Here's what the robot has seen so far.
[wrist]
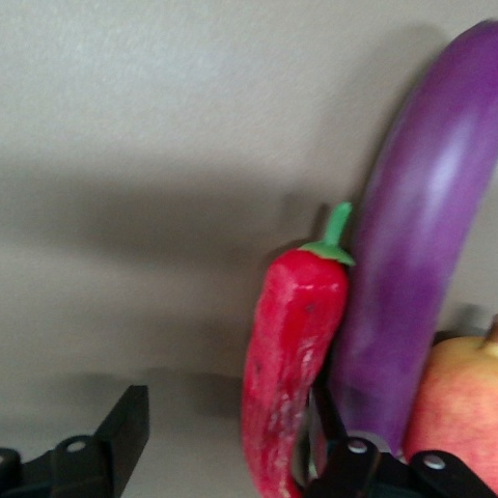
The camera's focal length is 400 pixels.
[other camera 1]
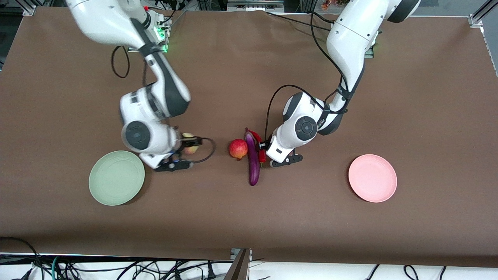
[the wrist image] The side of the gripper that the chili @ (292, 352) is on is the right.
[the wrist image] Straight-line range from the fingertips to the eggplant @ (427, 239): 10 centimetres.
